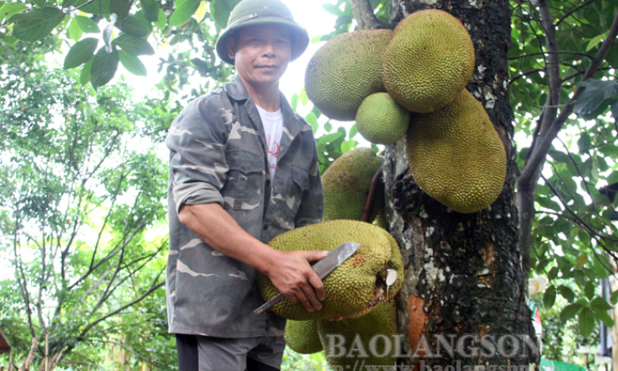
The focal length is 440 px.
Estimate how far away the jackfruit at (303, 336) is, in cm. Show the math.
Edge pixels: (284, 337), (319, 337)
Physical span ≈ 12.7 cm
Span in pixels = 319 - 284 = 35 px
Distance from the camera = focal length · physical span / span in pixels = 440 · 12.7 / 35 = 159.7 cm
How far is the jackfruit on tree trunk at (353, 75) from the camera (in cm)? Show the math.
Edge pixels: (346, 32), (346, 121)
Physical span ≈ 28.2 cm
Span in pixels = 121 - 32 = 89 px
Distance from the camera = focal length · physical span / span in pixels = 440 · 28.2 / 89 = 139.4 cm
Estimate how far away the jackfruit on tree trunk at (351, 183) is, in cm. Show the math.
Edge pixels: (359, 147), (333, 219)
Physical span ≈ 29.8 cm
Span in pixels = √((359 - 333)² + (219 - 147)²) = 77 px
Distance from the camera = focal length · physical span / span in pixels = 440 · 29.8 / 77 = 170.3 cm
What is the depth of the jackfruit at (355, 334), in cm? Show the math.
Edge pixels: (318, 331), (397, 331)
Physical span ≈ 24.3 cm
Span in pixels = 397 - 318 = 79 px
Distance from the camera = focal length · physical span / span in pixels = 440 · 24.3 / 79 = 135.3 cm
